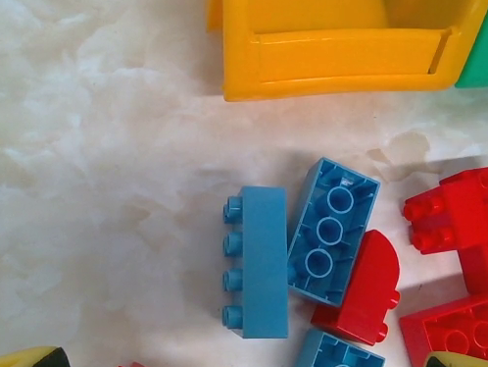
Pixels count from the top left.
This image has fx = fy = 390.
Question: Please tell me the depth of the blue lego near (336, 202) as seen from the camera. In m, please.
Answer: 0.19m.

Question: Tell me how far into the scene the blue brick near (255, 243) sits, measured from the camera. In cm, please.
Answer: 16cm.

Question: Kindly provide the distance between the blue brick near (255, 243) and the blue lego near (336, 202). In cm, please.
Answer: 5cm.

